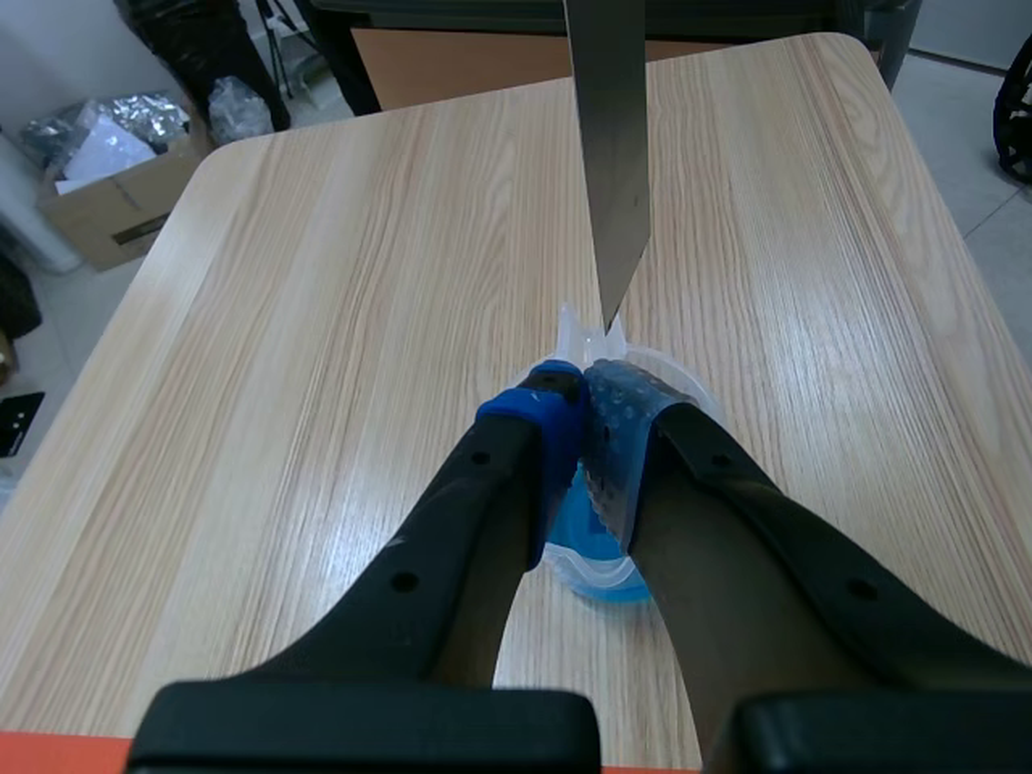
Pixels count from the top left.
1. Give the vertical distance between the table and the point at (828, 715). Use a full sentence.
Measured up from the table, the point at (828, 715) is at 24.3 centimetres.
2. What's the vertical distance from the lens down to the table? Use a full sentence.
The camera is 29.3 centimetres above the table.
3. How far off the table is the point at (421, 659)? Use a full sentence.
Relative to the table, the height of the point at (421, 659) is 23.6 centimetres.
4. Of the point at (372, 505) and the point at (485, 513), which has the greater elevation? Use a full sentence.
The one that's higher is the point at (485, 513).
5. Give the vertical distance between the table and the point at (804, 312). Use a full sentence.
The point at (804, 312) is 0.0 centimetres above the table.
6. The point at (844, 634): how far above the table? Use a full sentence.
Relative to the table, the height of the point at (844, 634) is 22.9 centimetres.
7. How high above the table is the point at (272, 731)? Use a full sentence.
Relative to the table, the height of the point at (272, 731) is 25.1 centimetres.
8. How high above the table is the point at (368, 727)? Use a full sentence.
Relative to the table, the height of the point at (368, 727) is 25.0 centimetres.
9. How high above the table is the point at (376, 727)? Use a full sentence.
Measured up from the table, the point at (376, 727) is at 25.0 centimetres.
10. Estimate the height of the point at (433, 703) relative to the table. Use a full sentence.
The point at (433, 703) is 24.9 centimetres above the table.
